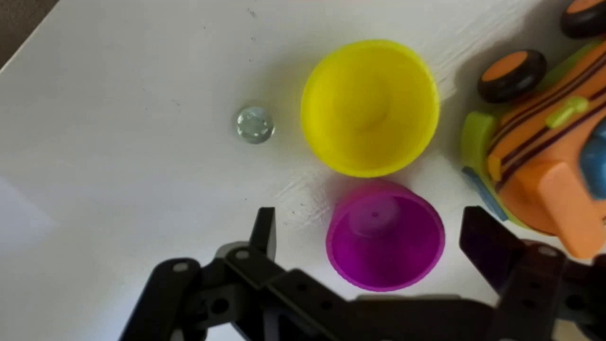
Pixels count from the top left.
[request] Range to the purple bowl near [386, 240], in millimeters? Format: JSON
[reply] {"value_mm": 216}
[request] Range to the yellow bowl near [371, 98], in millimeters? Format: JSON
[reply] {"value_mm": 180}
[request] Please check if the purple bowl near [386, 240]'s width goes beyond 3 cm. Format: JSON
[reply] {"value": true}
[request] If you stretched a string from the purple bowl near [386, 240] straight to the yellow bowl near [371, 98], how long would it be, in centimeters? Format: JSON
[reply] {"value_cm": 9}
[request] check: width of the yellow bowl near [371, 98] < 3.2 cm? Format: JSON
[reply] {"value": false}
